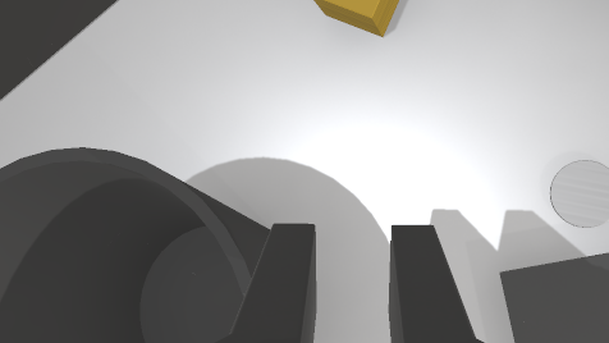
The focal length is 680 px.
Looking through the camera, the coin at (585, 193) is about 8.0 inches away.
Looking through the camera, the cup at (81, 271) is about 8.2 inches away.
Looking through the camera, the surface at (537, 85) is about 8.3 inches away.
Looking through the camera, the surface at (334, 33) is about 9.1 inches away.
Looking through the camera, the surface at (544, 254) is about 8.1 inches away.
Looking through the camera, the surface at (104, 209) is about 7.6 inches away.
